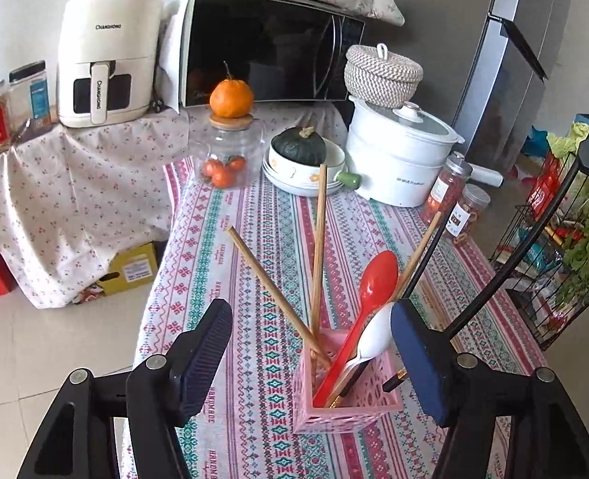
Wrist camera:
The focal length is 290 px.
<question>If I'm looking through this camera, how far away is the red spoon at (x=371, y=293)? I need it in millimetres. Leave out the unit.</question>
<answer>203</answer>
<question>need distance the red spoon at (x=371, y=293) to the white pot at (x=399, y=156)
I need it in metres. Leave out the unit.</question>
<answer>0.383</answer>
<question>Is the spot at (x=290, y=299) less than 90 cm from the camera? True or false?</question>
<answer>true</answer>
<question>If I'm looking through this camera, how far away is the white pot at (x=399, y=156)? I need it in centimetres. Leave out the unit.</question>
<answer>50.1</answer>
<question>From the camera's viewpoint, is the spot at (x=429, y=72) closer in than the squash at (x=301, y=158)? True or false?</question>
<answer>false</answer>
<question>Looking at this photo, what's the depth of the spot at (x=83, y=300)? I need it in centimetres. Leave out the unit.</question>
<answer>60.8</answer>
